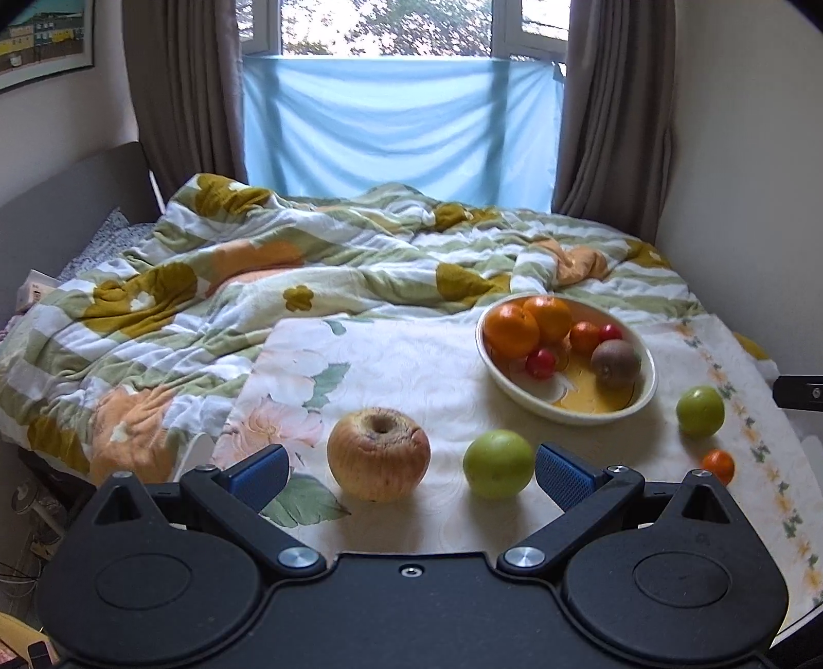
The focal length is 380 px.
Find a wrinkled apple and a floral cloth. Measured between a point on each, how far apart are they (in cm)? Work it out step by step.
Wrinkled apple: pixel (378, 454), depth ≈ 23.4 cm
Floral cloth: pixel (401, 371), depth ≈ 37.8 cm
Gap across the image ≈ 4.9 cm
Depth gap = 37.8 − 23.4 = 14.4 cm
Distance = √(gap across the image² + depth gap²) = √(4.9² + 14.4²) = 15.2 cm
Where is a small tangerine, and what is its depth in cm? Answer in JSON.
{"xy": [718, 464], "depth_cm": 24.9}
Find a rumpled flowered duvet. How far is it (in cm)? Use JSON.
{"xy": [206, 288], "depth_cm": 83.5}
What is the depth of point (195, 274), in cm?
82.0
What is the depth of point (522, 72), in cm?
113.3
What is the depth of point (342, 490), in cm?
27.6
